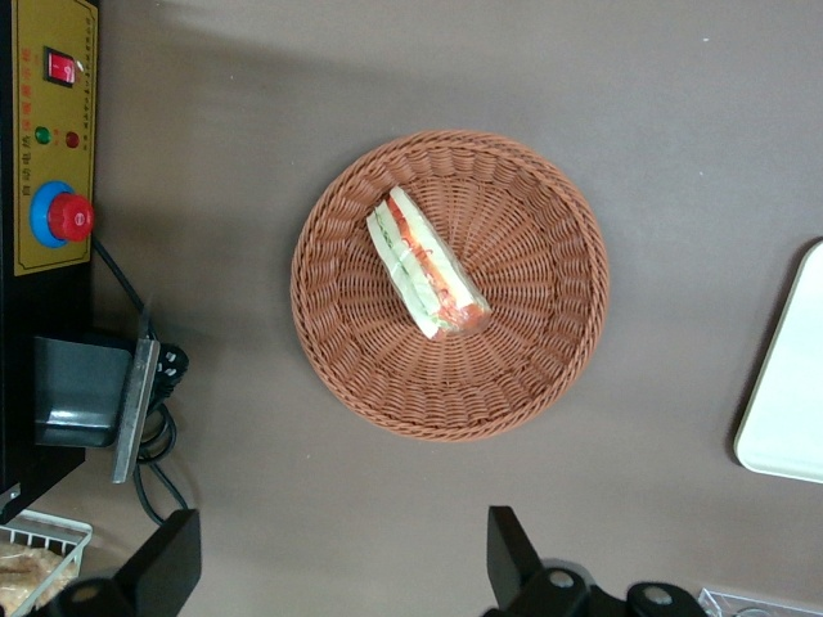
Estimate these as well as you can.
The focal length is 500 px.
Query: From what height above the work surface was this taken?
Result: It's 0.514 m up.
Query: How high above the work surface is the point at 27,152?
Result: It's 0.100 m up.
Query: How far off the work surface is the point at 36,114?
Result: It's 0.090 m up.
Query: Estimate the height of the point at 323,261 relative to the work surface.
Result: It's 0.035 m up.
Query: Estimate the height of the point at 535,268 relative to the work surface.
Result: It's 0.018 m up.
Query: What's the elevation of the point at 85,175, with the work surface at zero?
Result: It's 0.025 m up.
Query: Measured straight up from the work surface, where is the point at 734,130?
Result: It's 0.000 m up.
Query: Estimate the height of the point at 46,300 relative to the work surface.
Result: Its height is 0.075 m.
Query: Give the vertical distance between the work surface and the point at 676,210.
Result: Its height is 0.000 m.
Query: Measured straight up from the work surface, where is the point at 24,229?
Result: It's 0.104 m up.
